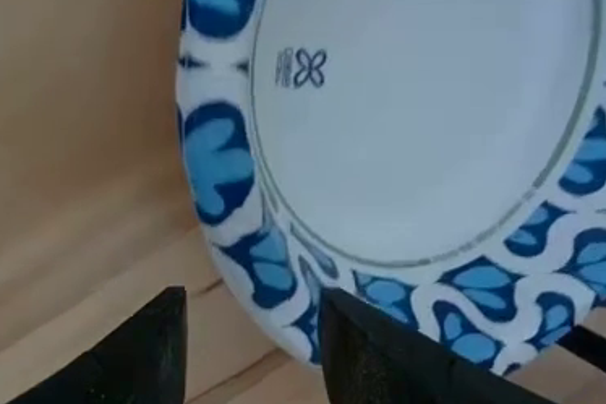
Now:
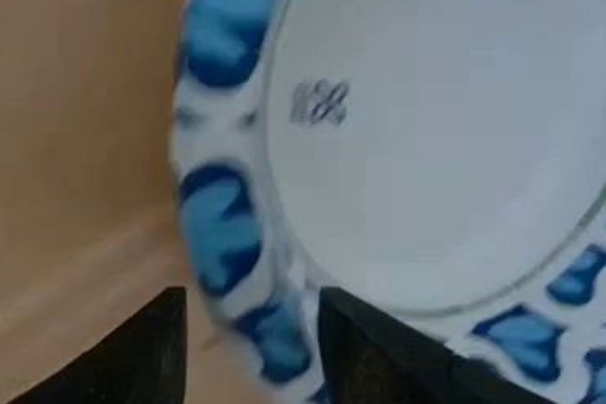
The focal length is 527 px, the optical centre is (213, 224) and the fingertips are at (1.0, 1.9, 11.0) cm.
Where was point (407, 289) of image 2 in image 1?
[383, 242]
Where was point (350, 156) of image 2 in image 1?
[328, 117]
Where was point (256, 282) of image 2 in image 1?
[248, 215]
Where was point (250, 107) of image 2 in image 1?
[244, 55]
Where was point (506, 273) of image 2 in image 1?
[468, 228]
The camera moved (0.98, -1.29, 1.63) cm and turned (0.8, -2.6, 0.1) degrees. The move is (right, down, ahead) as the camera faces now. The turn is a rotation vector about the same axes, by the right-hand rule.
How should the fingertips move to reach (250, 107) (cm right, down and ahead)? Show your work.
Same point in image 1: (244, 55)
Lens distortion: small
With the camera's turn undone = (244, 55) rotated by (-0.8, 2.6, -0.1) degrees = (268, 62)
Shift in y = 62 - 107 = -45 px
Pixels from centre = 62 - 224 = -162 px
Depth = (focal length * move down - pixels from centre * move ahead) / shift = (527 * (-1.29) - (-162) * 1.63) / (-45) = (-679.83 - (-264.06)) / (-45) = -415.77 / (-45) = 9.2 cm
Right of the camera = (x - centre x) * depth / focal length = (250 - 213) * 9.2 / 527 = 0.6 cm
Down from the camera = (y - centre y) * depth / focal length = (107 - 224) * 9.2 / 527 = -2.0 cm
Offset = (right, down, depth) - fingertips = (0.6, -2.0, 9.2) - (1.0, 1.9, 11.0) = (-0.4, -3.9, -1.8) cm
Would closing now pinch that exact spot? no
